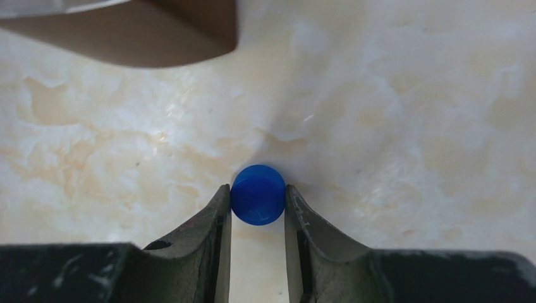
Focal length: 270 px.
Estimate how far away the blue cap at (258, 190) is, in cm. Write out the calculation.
True span: about 3.1 cm
Edges: (258, 165), (258, 225)
Apparent span = 225 - 165 = 60 px
Depth = focal length * true span / apparent span = 270 * 3.1 / 60 = 13.9 cm
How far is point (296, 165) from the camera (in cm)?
14.8
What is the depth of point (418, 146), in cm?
13.4
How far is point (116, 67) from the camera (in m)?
0.156
